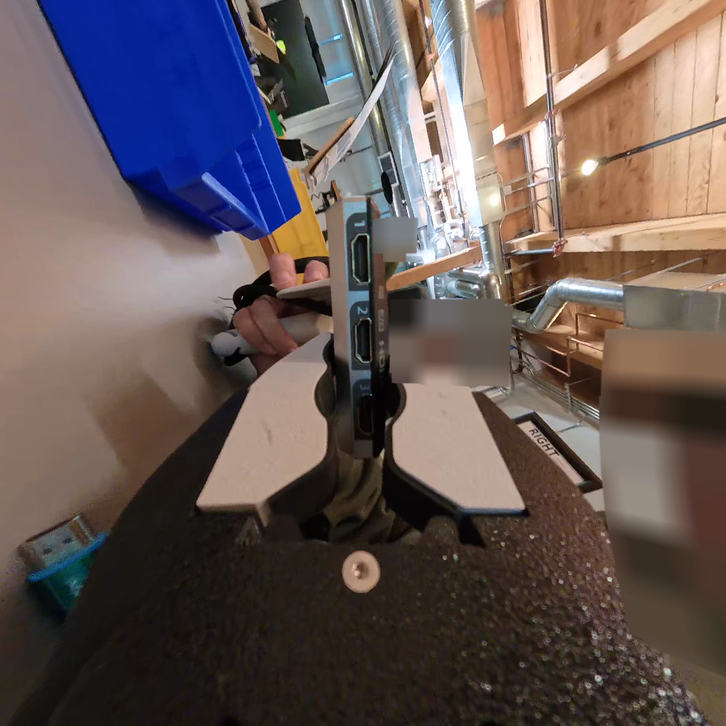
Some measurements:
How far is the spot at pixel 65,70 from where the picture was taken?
18.9 centimetres

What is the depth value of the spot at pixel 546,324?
330.8 centimetres

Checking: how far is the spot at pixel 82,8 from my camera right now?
18.4 centimetres

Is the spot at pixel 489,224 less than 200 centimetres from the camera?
no

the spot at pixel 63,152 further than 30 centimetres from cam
no

